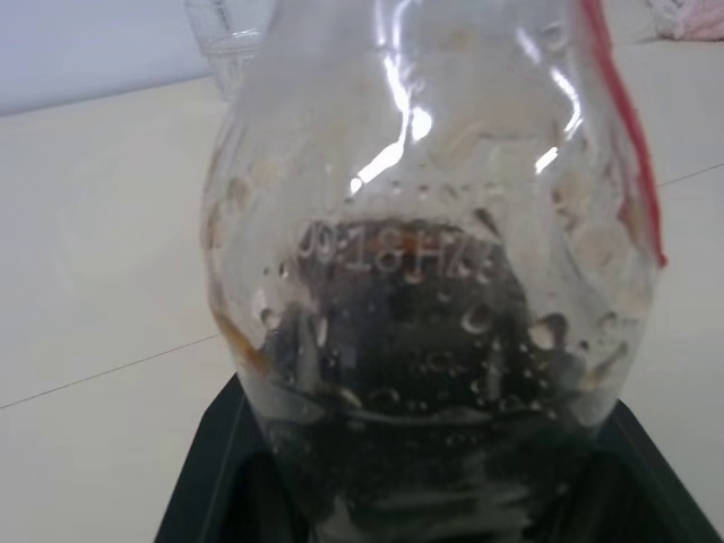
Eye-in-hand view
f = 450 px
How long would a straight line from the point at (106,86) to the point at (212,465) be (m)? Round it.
0.51
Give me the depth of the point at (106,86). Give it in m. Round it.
0.45
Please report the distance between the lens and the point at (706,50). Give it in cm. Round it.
40
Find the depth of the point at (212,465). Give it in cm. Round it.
6
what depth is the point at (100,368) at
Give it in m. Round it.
0.18
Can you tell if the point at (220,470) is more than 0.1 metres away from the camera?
No.
